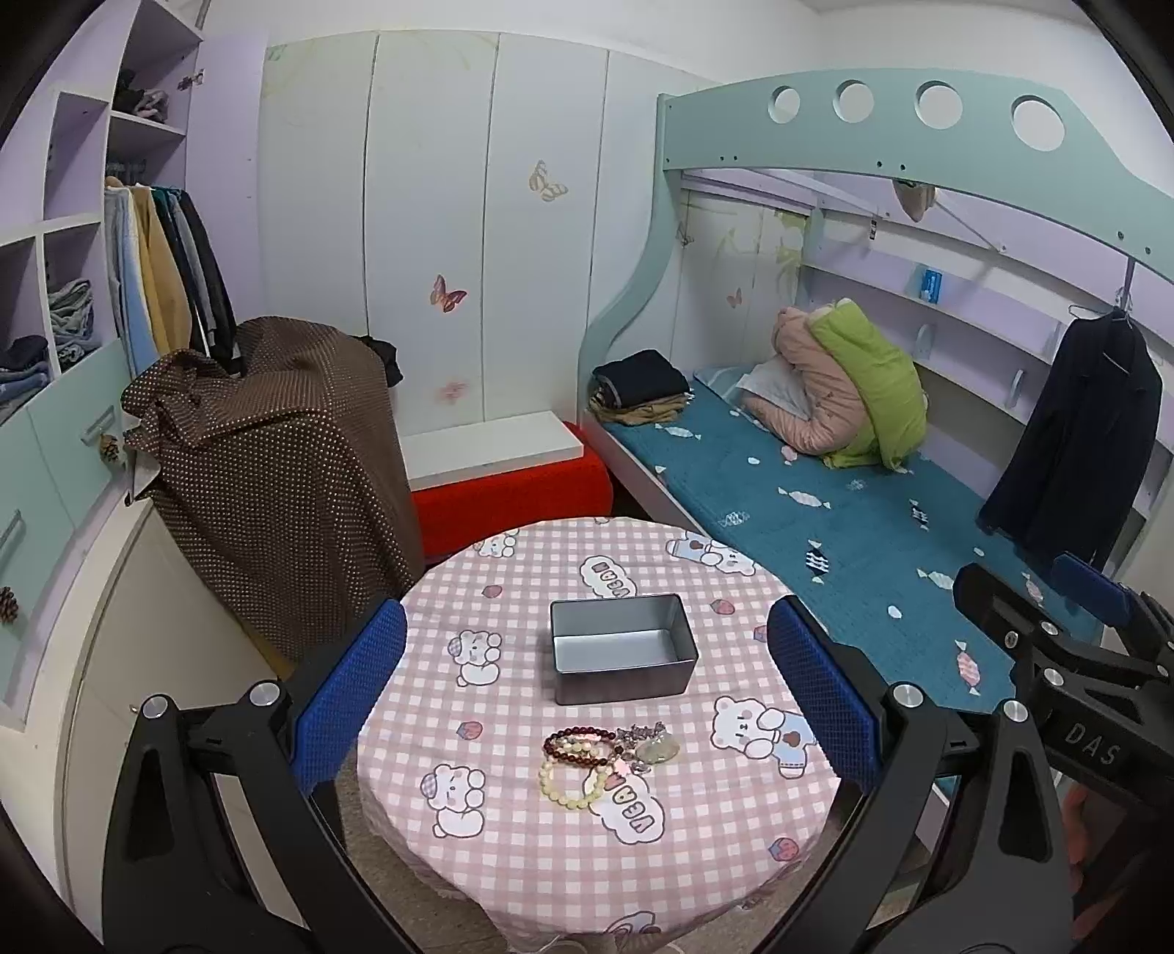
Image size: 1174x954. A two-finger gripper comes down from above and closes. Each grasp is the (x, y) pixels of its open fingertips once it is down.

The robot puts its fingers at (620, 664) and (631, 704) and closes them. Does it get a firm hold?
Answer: Yes

